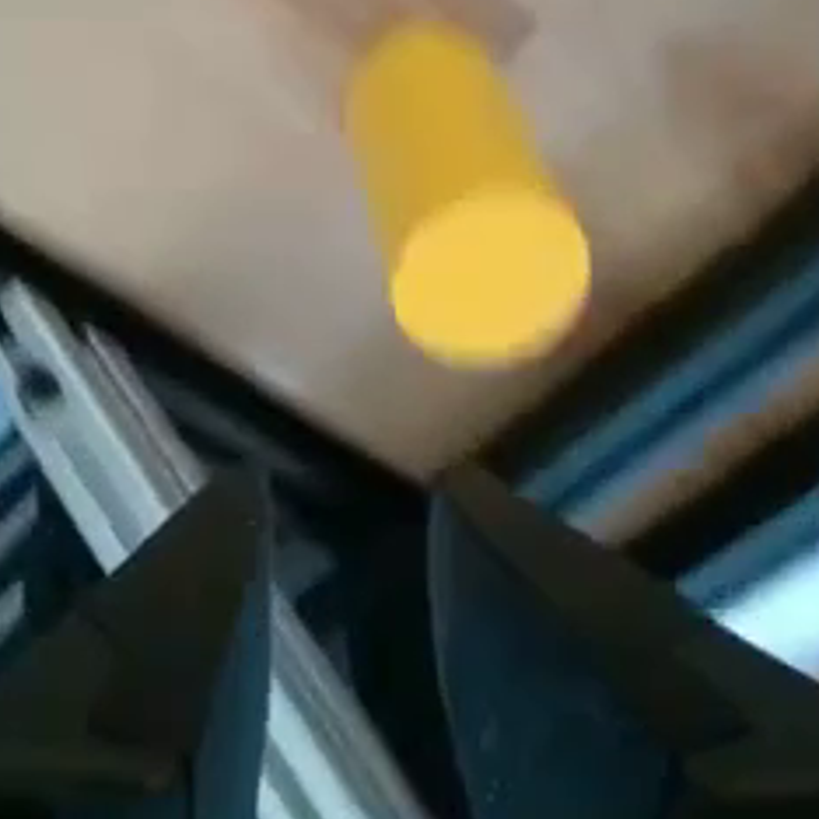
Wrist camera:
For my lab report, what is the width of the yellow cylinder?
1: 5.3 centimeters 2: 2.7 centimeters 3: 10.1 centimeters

2

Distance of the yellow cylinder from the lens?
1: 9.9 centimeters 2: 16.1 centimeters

2

